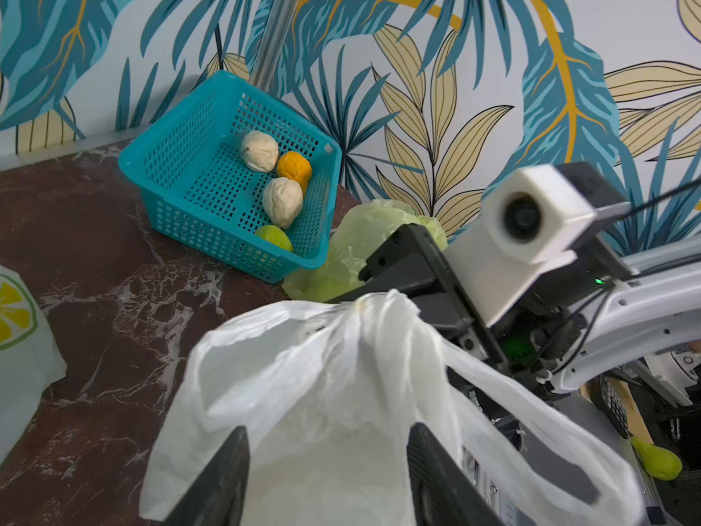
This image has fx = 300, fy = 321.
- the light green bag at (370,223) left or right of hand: right
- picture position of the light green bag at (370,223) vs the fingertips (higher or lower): higher
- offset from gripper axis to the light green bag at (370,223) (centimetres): right by 6, down by 5
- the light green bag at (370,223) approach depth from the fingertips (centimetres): 34
